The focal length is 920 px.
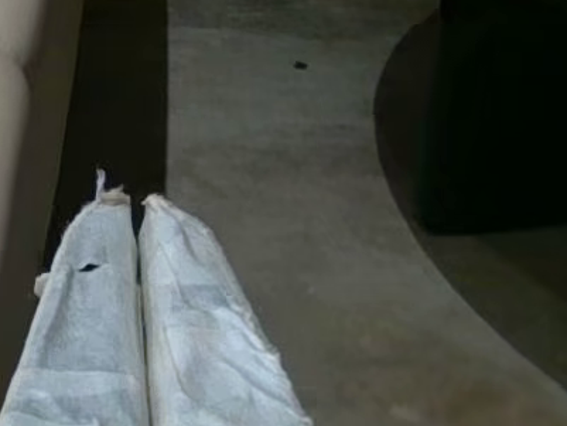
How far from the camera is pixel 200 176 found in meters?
1.186

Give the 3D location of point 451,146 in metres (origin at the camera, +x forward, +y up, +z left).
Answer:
(1.062, 0.069, -0.170)

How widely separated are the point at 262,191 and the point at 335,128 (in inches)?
6.91

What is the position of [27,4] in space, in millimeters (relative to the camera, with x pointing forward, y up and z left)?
(630, 147, 178)

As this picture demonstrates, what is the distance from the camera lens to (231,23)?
1.472m

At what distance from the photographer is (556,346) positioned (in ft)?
3.466

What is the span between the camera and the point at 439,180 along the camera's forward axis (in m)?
1.100

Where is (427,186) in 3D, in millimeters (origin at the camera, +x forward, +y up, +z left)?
(1114, 28, -153)

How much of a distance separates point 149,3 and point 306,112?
0.361m

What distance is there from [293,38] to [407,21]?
0.189 meters

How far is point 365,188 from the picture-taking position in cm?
120.9

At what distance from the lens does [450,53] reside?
98.5 centimetres

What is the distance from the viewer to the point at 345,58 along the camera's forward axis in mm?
1428

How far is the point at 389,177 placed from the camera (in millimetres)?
1230

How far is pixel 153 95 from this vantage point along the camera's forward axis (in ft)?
4.287
